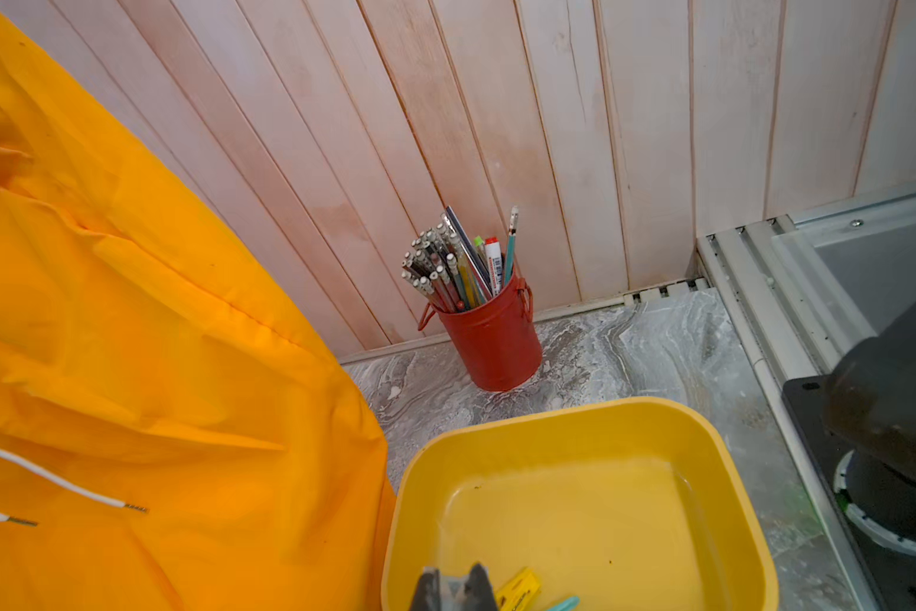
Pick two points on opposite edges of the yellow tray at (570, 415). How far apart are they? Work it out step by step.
True size ≈ 24.4 cm
Edges: (391, 534), (762, 534)
Size in pixels = 762 − 391 = 371 px
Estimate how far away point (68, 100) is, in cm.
21.1
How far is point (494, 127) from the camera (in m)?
0.43
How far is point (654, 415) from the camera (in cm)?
30.5
